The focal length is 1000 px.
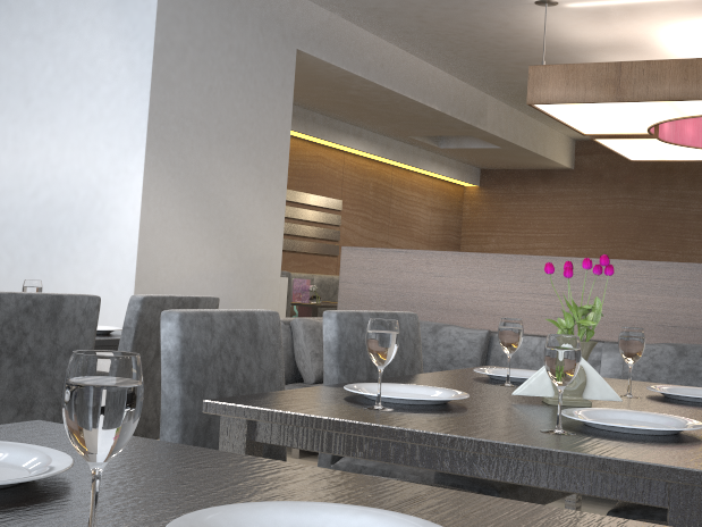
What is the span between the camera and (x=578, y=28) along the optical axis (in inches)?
246

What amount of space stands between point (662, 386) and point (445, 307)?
3.03 m

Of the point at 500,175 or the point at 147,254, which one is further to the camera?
the point at 500,175

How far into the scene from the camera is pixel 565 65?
5590 millimetres

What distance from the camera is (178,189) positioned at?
5.06 metres

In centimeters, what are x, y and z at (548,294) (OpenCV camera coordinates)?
(97, 15, 489)

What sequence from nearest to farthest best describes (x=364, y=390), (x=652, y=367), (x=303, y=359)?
(x=364, y=390) < (x=652, y=367) < (x=303, y=359)

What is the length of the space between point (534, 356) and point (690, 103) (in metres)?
1.77

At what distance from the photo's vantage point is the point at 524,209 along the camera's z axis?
1111 centimetres

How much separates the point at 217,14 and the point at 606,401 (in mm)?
3896

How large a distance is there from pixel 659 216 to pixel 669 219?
113 mm

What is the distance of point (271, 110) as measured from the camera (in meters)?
5.74

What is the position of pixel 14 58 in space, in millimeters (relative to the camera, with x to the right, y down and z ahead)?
(-1779, -1083, 5305)

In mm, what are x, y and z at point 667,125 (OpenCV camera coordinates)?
(2156, -938, 6734)

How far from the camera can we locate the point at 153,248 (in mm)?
4926

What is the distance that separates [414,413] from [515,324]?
581mm

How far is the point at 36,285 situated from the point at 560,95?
11.8 feet

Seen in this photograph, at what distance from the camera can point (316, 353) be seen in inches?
184

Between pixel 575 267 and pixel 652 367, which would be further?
pixel 575 267

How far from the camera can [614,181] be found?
34.9ft

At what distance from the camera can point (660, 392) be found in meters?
2.01

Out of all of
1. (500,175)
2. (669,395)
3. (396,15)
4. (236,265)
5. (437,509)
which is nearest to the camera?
(437,509)

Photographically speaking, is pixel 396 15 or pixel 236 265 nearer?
pixel 236 265
